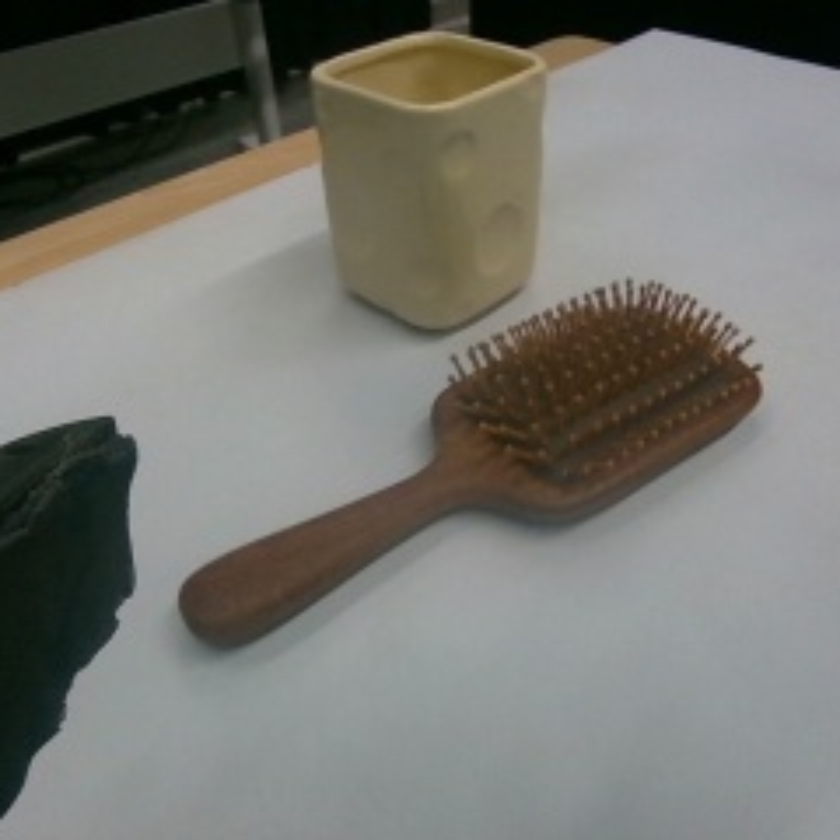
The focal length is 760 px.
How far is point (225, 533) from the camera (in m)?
0.281
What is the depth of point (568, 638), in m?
0.245
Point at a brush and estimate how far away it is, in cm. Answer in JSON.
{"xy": [596, 393], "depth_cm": 28.7}
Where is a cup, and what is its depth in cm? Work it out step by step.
Location: (453, 218)
Endpoints: (323, 180), (540, 180)
Size in pixels = 540 − 323 = 217 px
Actual size ≈ 9.9 cm
Depth = focal length × actual size / size in pixels = 760 × 9.9 / 217 = 34.7 cm
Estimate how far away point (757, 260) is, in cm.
40.7
